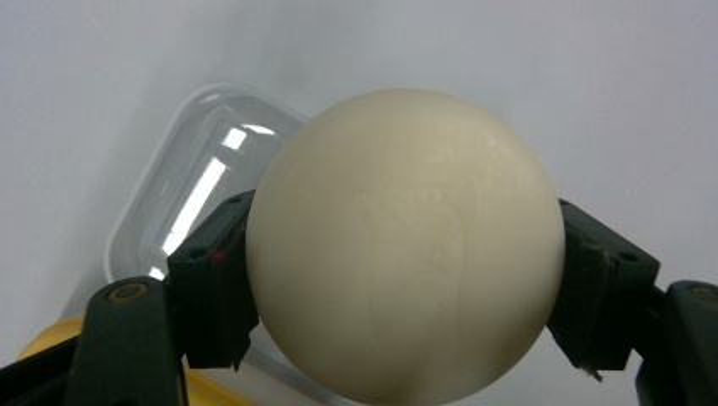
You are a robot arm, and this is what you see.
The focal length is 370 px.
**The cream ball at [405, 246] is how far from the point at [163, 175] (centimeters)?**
12.9

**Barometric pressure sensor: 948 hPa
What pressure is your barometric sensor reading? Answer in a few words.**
948 hPa

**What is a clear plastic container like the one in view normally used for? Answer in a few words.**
Holding or storing things

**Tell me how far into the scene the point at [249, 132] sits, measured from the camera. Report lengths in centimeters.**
15.6

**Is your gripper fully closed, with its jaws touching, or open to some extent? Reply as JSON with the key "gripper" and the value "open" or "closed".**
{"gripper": "open"}

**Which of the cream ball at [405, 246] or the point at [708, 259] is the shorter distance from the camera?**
cream ball at [405, 246]

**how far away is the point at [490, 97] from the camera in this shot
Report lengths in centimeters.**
15.3

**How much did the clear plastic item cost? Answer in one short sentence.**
I can't tell its price from the photo.

